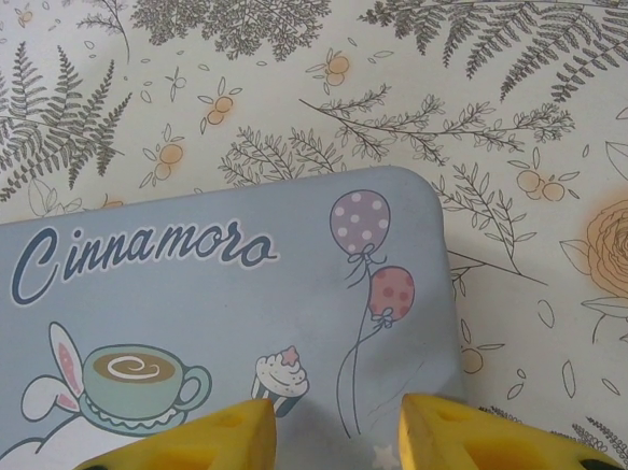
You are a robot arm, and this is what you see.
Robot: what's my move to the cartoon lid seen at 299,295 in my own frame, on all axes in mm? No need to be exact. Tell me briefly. Roughly 10 millimetres left, 17 millimetres up and 25 millimetres forward.
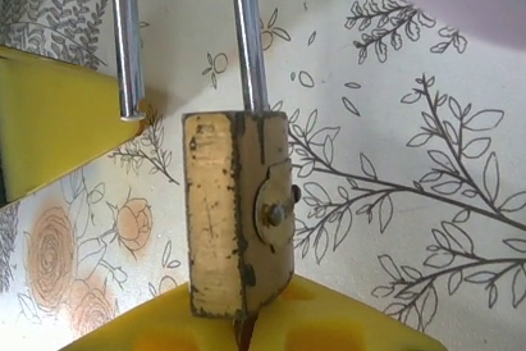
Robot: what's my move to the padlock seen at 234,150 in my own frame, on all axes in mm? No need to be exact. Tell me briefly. Roughly 2 millimetres left, 38 millimetres up and 12 millimetres back.
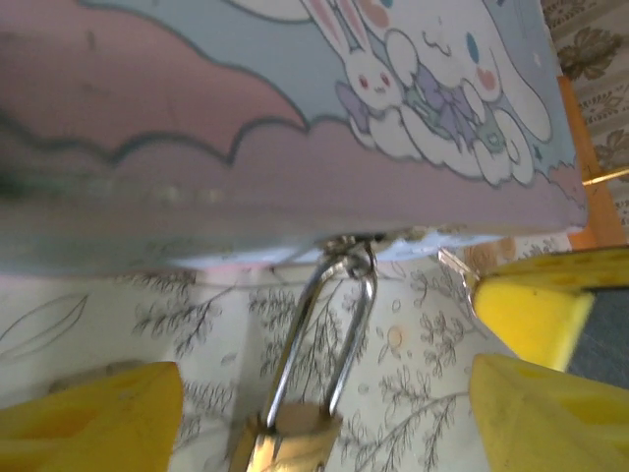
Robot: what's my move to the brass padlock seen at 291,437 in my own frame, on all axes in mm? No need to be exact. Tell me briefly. Roughly 9 millimetres left, 21 millimetres down and 1 millimetre back.
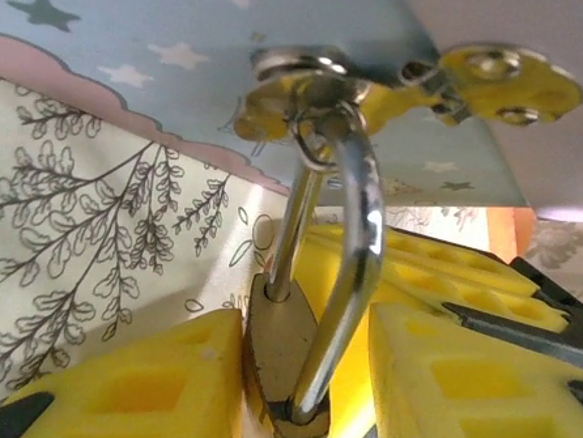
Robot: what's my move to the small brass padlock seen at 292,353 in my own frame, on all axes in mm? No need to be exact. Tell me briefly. Roughly 3 millimetres left, 3 millimetres down and 2 millimetres back.
